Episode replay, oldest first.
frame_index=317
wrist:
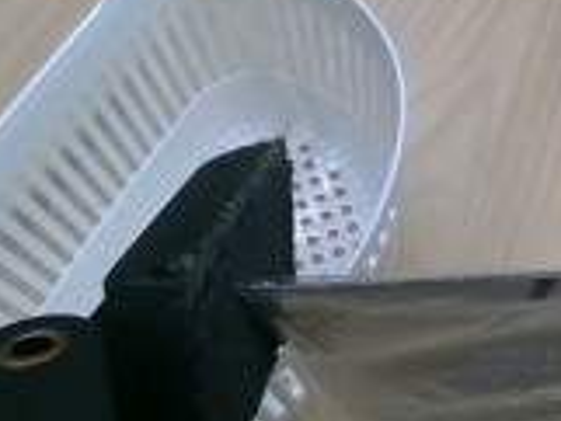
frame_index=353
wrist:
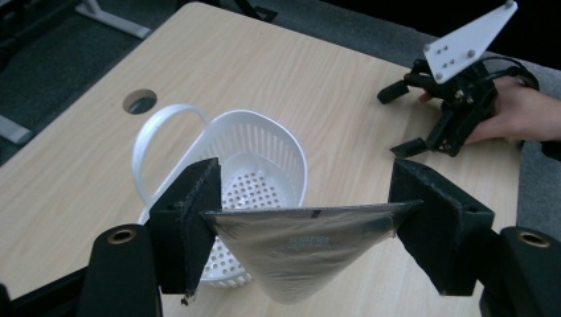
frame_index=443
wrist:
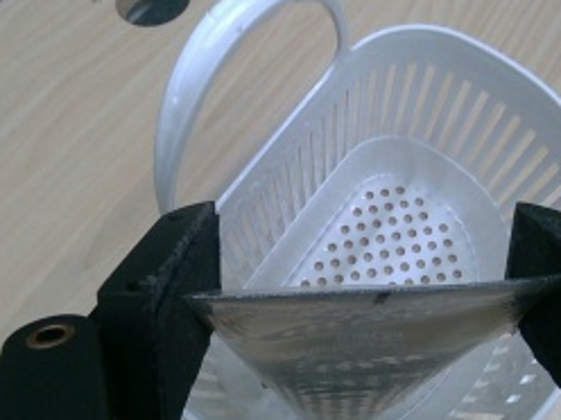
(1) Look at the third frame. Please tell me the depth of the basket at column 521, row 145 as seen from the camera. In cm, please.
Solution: 18.9
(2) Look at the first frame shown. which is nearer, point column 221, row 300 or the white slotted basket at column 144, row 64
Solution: point column 221, row 300
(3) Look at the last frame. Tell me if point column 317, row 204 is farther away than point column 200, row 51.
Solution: yes
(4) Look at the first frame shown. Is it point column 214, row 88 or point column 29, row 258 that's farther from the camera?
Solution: point column 214, row 88
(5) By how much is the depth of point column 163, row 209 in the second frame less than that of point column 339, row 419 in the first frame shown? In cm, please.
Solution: 21.7
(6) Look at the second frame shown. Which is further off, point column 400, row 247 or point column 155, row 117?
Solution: point column 400, row 247
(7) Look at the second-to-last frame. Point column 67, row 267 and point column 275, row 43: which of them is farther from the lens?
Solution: point column 275, row 43
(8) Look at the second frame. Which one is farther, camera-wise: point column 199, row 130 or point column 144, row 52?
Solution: point column 144, row 52
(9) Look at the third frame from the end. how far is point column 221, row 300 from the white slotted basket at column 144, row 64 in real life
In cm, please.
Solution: 21.6
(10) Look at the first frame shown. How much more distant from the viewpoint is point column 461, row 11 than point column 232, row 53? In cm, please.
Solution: 4.8
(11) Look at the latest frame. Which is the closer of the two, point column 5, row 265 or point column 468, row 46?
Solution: point column 468, row 46
